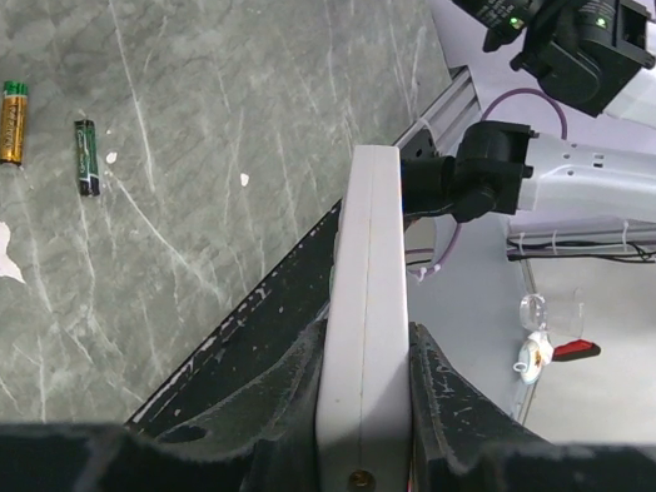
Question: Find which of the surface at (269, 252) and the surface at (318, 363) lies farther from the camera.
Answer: the surface at (269, 252)

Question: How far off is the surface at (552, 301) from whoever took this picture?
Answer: about 94.8 cm

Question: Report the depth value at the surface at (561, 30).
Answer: about 34.6 cm

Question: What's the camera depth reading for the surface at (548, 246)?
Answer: about 83.8 cm

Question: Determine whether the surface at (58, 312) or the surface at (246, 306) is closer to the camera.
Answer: the surface at (58, 312)

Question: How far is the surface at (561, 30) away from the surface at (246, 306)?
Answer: about 29.7 cm

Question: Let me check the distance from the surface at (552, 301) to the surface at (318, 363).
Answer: about 94.0 cm

